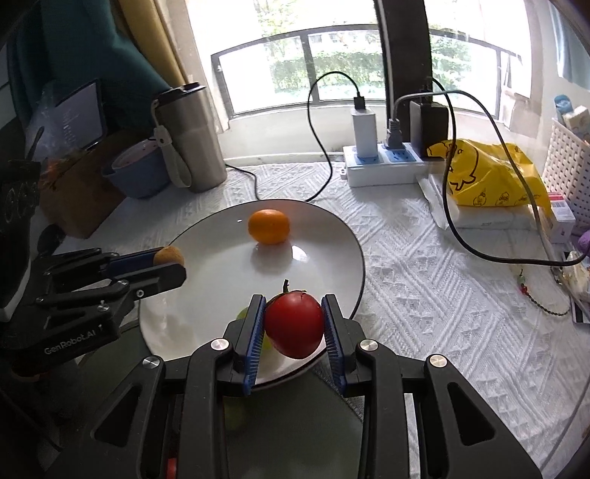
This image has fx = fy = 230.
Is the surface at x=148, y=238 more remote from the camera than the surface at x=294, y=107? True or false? false
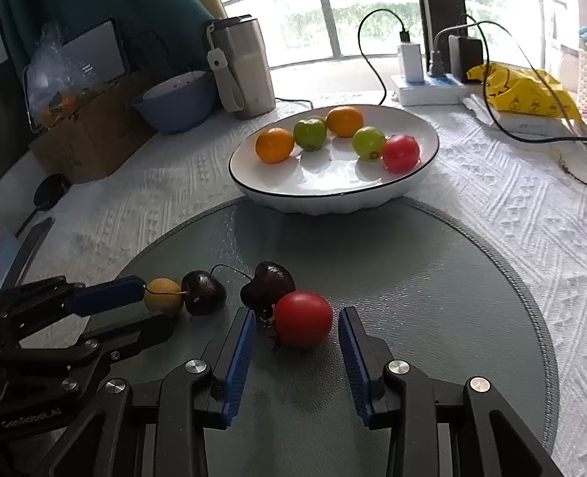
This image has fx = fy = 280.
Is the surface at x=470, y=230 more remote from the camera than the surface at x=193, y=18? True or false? false
